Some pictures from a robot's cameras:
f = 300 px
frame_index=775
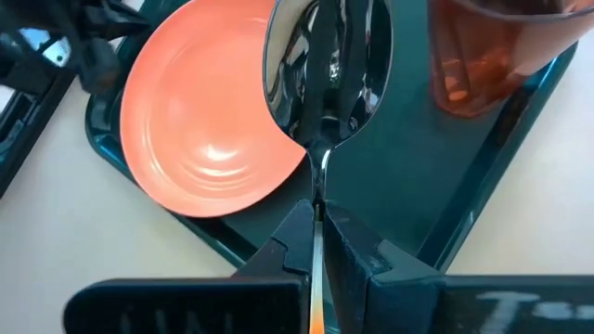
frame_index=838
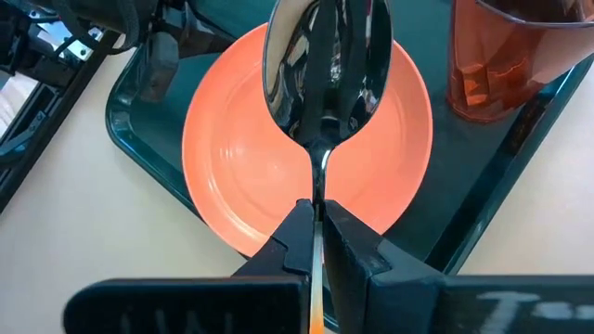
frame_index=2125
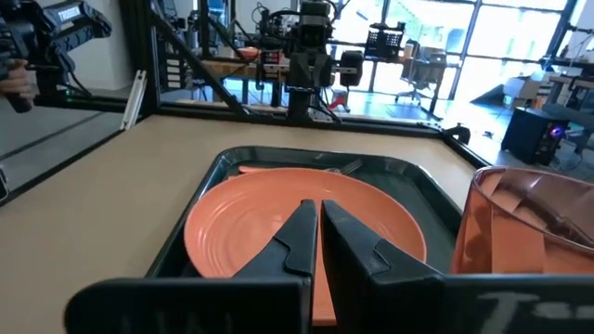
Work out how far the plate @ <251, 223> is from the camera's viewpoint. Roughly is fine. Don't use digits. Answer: three hundred seventy-one millimetres
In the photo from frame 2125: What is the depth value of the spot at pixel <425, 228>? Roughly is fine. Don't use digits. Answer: four hundred eleven millimetres
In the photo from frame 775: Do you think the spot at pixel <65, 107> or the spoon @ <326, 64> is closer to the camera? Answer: the spoon @ <326, 64>
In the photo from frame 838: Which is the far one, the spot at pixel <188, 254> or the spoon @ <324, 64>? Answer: the spot at pixel <188, 254>
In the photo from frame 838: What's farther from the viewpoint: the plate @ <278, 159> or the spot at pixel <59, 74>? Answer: the spot at pixel <59, 74>
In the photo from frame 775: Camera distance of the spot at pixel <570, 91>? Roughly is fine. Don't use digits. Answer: two hundred forty-nine millimetres
